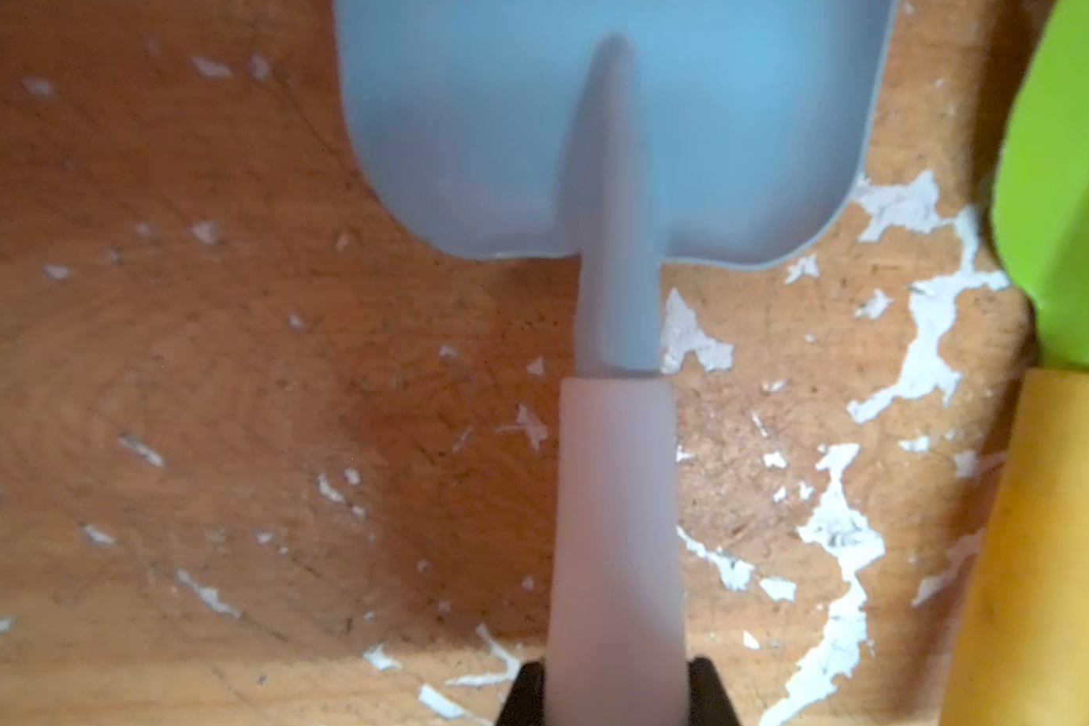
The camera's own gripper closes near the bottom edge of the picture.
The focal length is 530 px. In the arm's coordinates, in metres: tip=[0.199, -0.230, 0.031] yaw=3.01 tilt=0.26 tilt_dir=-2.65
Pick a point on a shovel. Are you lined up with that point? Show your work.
Shovel: pixel (600, 43)
Spot straight below the gripper: (597, 628)
Error right in the picture ~ 0.001 m
Error up in the picture ~ 0.098 m
Picture right, in the arm's axes = (cos(yaw), sin(yaw)) = (cos(3.01), sin(3.01)) = (-0.991, 0.131)
Picture up, in the arm's axes = (-sin(yaw), cos(yaw)) = (-0.131, -0.991)
Move = error right * picture right + error up * picture up = 0.001 * (-0.991, 0.131) + 0.098 * (-0.131, -0.991) = (-0.014, -0.097) m
Target = tip + move = (0.199, -0.230) + (-0.014, -0.097) = (0.185, -0.327) m
Length of the move = sqrt((-0.014)**2 + (-0.097)**2) = 0.098 m
Lined up (within 0.02 m)? 0.098 >= 0.02, so no
